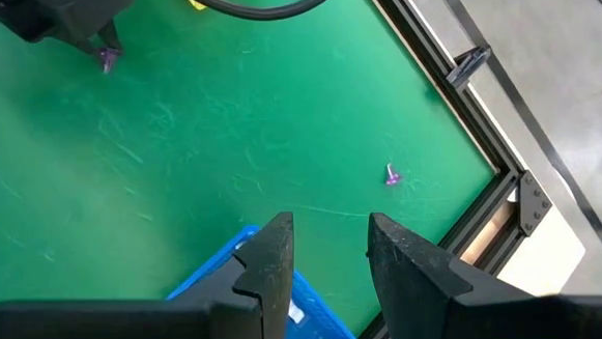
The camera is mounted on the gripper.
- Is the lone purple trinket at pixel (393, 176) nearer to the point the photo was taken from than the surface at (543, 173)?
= yep
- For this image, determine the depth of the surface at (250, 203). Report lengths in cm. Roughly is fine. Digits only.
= 32
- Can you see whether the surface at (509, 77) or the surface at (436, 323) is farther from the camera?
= surface at (509, 77)
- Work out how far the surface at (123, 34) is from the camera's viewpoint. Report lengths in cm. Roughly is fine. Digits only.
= 30
